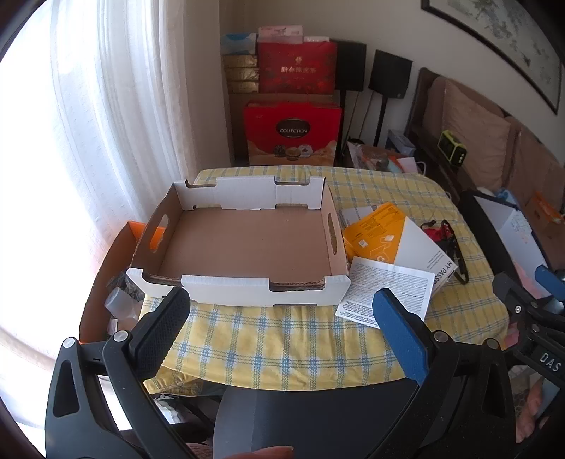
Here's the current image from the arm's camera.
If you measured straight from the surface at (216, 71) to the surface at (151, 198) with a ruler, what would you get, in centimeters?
37.9
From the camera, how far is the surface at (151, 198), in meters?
0.486
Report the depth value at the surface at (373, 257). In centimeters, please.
25.0
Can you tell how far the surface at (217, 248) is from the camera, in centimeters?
30.9
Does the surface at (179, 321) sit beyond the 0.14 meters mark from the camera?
no
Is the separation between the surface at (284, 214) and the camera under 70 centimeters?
yes
